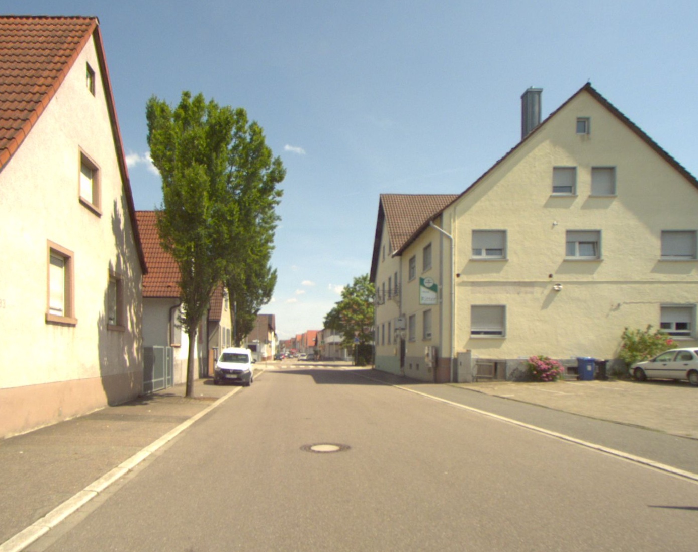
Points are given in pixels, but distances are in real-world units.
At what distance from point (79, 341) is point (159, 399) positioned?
526 centimetres

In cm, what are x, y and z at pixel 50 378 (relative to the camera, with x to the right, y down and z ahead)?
(-590, 196, 810)

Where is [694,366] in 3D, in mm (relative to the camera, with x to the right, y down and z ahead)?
(12541, 3509, 18588)

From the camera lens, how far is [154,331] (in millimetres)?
19683

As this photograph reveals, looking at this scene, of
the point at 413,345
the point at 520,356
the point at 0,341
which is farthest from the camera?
the point at 413,345

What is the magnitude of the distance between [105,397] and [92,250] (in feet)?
12.3

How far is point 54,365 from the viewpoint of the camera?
8.29 meters

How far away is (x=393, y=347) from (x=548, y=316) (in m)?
12.9

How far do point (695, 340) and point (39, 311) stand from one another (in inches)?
1052

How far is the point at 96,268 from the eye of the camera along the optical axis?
422 inches

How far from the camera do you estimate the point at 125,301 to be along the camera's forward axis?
12.6m

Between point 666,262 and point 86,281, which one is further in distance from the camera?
point 666,262

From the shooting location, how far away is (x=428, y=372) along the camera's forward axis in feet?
79.7

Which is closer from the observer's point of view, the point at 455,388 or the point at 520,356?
the point at 455,388

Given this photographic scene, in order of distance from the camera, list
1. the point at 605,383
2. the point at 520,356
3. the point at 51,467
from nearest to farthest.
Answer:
the point at 51,467 → the point at 605,383 → the point at 520,356

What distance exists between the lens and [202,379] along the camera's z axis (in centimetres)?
2379

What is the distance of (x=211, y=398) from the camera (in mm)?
14964

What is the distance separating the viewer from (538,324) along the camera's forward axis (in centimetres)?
2284

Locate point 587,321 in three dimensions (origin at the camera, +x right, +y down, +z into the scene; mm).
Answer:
(10883, 2291, 23120)

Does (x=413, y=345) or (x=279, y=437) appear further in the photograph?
(x=413, y=345)

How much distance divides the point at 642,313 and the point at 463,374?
8.79 m

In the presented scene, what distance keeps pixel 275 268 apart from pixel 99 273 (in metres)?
15.0

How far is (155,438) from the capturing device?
7.87m
